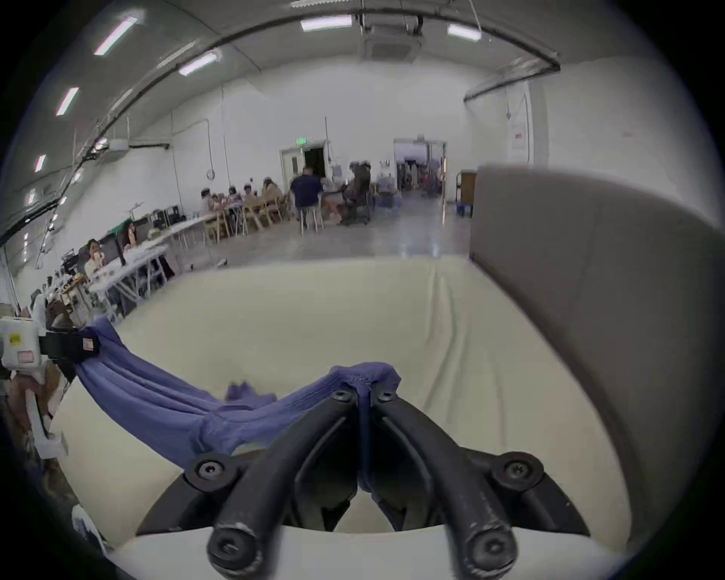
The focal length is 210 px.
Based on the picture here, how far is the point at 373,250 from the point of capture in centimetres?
276.4

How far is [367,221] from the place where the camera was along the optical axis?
4.194 metres

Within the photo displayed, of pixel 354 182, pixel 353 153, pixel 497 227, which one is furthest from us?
pixel 353 153

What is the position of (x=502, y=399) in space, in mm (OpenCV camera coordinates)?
(312, 245, 373)

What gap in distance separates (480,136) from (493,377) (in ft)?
26.184

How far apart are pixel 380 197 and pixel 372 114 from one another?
279.4 cm

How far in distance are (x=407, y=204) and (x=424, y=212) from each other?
1433 millimetres

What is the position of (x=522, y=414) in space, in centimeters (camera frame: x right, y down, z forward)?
(34.6, 26.9, 32.8)

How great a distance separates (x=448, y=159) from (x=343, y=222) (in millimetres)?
4509

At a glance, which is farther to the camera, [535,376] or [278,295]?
[278,295]

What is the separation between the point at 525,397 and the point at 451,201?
7382 mm

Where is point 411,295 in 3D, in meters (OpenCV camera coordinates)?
(0.182, 0.019, 0.791)

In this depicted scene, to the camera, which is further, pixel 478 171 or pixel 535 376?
pixel 478 171

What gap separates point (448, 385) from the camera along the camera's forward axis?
43.4 centimetres

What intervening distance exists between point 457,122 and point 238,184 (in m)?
7.421

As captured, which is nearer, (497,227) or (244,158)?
(497,227)

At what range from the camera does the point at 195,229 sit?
79.24 inches

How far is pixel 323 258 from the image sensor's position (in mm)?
2595

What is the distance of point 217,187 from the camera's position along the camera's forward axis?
18.779ft

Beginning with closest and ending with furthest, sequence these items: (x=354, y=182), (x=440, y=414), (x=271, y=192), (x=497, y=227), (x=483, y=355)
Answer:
(x=440, y=414)
(x=483, y=355)
(x=497, y=227)
(x=354, y=182)
(x=271, y=192)

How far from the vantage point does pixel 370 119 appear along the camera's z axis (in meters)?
5.102

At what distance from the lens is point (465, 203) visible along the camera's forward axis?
458.2 centimetres

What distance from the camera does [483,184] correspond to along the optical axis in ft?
2.682
